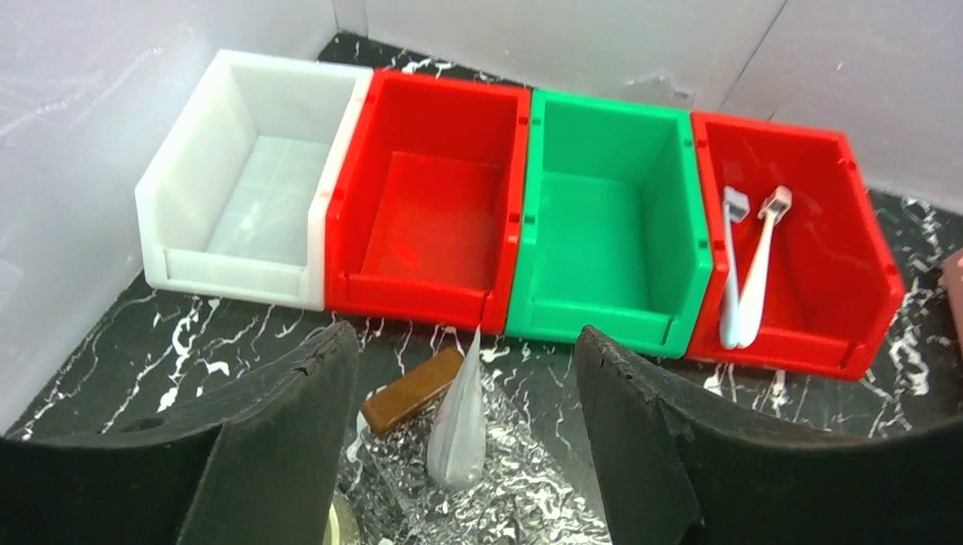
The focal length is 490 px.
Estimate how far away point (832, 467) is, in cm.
4.5
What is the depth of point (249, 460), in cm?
7.8
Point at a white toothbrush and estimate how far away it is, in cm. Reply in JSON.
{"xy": [777, 203], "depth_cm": 39.9}
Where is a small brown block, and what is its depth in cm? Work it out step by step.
Position in the image: (395, 403)
Edge pixels: (404, 374), (425, 405)
Size in pixels = √((425 - 404)² + (405 - 374)²) = 37 px
Physical size ≈ 1.9 cm
Depth = focal length · physical size / size in pixels = 490 · 1.9 / 37 = 25.2 cm
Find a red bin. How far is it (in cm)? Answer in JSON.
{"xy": [834, 286], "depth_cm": 34.7}
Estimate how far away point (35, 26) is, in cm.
25.5
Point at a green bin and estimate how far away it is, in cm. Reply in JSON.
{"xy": [613, 267], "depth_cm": 38.5}
